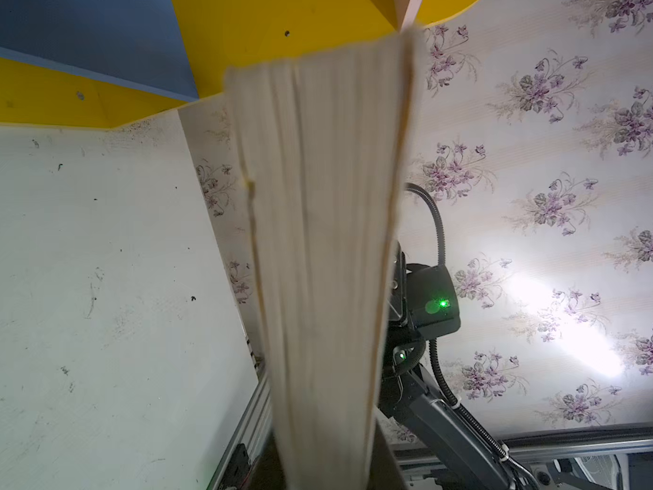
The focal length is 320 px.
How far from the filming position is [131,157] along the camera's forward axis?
0.46m

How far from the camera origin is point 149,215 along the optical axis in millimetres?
477

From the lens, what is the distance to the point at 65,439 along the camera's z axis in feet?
1.04

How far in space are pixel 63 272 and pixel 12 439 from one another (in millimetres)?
142

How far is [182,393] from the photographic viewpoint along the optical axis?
0.48 metres

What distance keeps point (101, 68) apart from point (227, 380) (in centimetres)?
50.8

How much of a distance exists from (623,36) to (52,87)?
35.05 inches

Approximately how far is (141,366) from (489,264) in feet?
2.18

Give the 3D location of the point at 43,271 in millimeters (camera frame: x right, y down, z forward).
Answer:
(-282, 24, 319)

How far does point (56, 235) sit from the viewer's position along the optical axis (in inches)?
13.24

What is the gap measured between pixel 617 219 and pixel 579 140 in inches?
6.86

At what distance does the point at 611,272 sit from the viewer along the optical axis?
0.67m

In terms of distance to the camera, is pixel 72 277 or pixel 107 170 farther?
pixel 107 170

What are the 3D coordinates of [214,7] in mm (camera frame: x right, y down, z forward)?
(-132, -261, 362)

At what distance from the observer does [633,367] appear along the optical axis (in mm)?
708

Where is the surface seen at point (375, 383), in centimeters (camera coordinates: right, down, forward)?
(1.1, 2.8, 7.0)

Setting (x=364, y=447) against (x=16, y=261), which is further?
(x=16, y=261)

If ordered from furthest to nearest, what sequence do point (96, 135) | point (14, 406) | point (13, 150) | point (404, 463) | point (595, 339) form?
point (595, 339) → point (96, 135) → point (13, 150) → point (14, 406) → point (404, 463)

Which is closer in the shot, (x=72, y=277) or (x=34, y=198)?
(x=34, y=198)

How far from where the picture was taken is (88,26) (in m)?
0.24

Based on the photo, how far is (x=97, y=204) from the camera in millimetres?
392

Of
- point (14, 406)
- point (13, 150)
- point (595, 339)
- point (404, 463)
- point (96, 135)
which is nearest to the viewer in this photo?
point (404, 463)

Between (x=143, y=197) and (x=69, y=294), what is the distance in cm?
17.4
